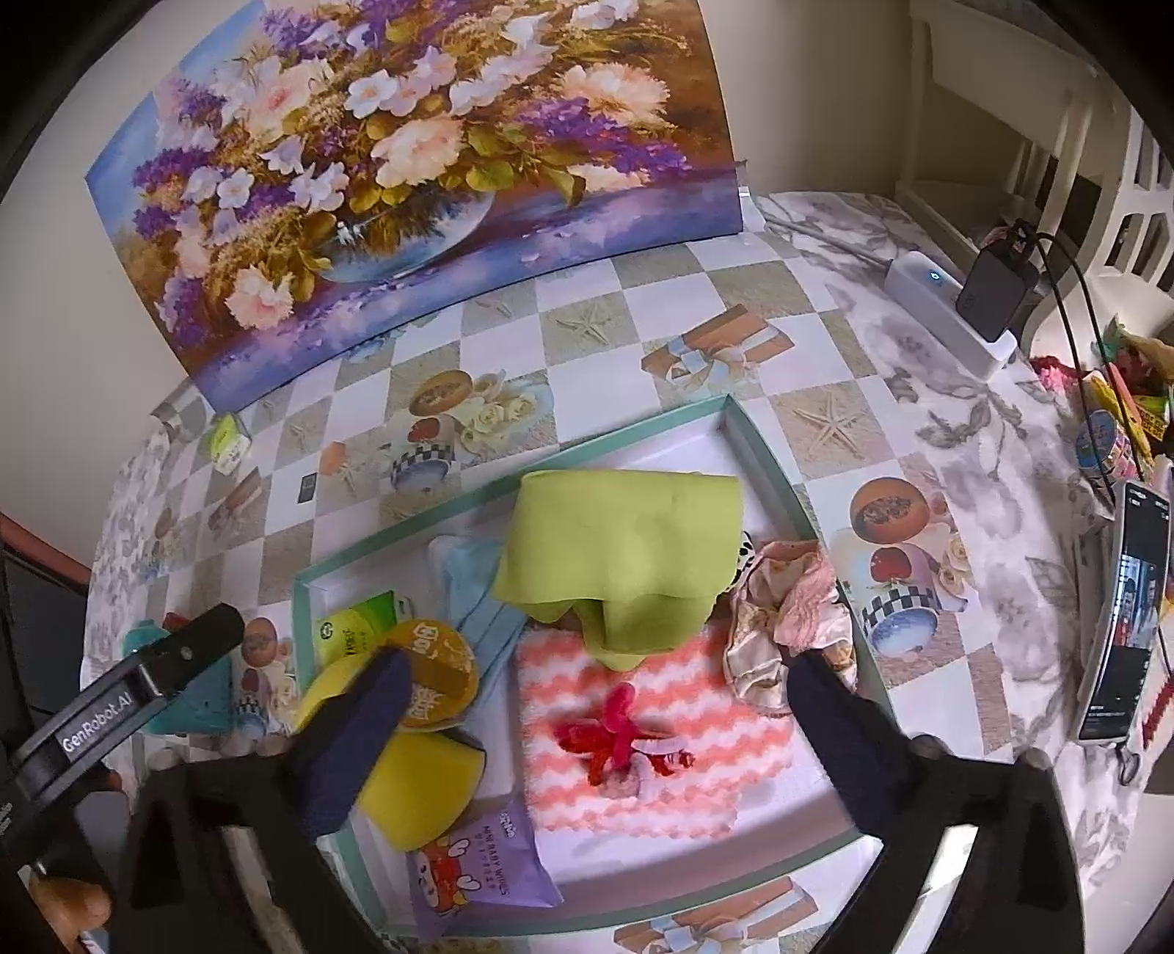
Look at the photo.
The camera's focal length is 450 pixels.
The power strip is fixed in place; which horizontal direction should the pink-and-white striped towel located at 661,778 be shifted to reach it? Right
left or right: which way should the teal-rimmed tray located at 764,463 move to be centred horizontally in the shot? Left
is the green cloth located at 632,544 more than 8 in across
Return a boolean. False
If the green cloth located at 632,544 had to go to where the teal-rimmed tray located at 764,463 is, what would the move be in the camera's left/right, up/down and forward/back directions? Right: 2.9 in, then up: 1.5 in, then forward: 2.1 in
